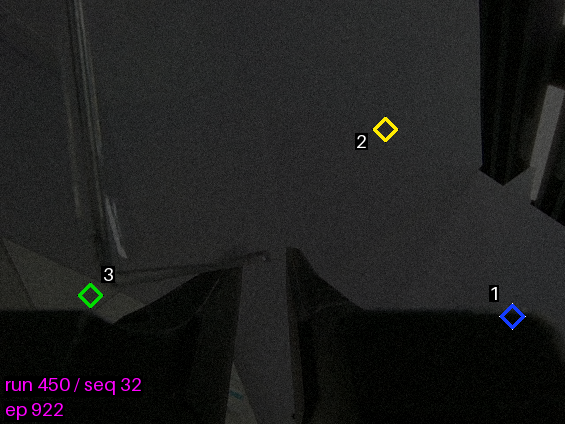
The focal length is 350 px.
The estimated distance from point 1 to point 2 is 80.1 cm.
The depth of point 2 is 77.5 cm.
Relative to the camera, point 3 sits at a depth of 64.9 cm.
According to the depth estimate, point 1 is 3.4 cm from the camera.
